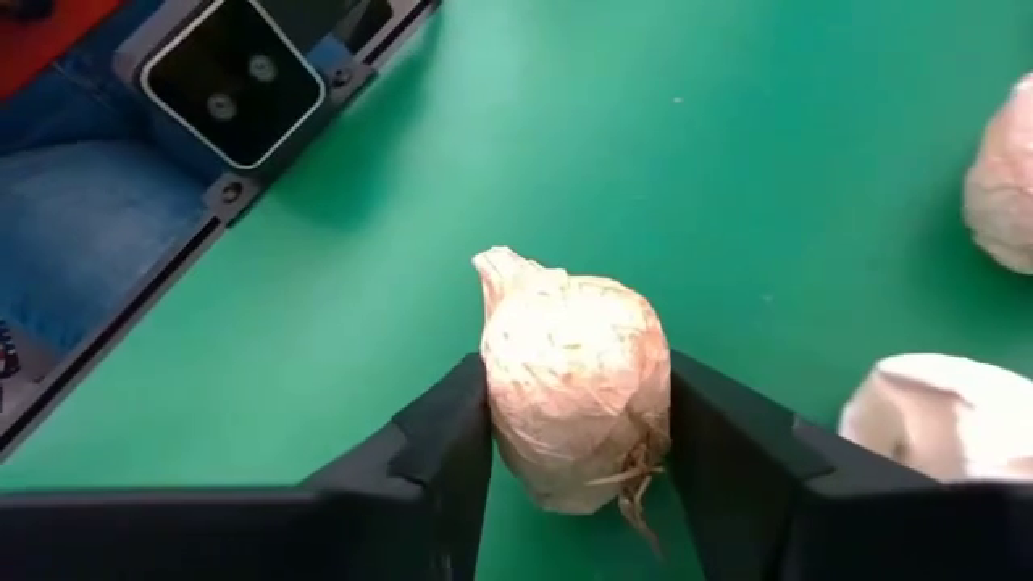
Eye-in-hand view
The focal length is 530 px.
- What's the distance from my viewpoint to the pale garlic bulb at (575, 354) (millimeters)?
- Roughly 86 millimeters.
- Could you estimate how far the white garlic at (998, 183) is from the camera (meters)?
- 0.092 meters or so.
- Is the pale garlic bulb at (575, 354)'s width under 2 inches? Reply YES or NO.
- YES.
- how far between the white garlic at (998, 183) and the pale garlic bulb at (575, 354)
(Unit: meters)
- Estimated: 0.082 meters.
